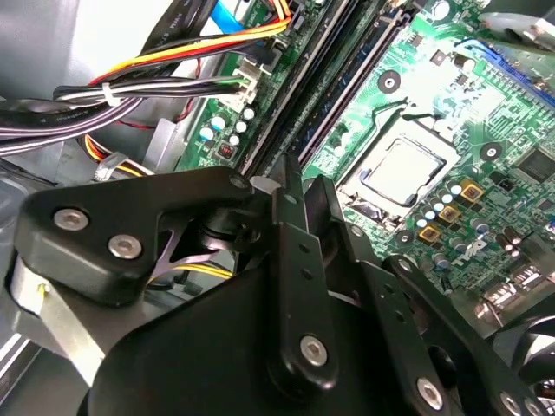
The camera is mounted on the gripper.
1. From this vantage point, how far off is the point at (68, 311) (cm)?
6.6
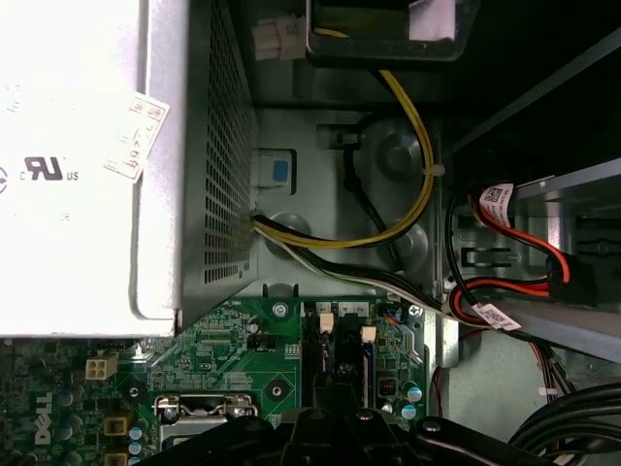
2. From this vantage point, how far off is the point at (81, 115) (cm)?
6.7
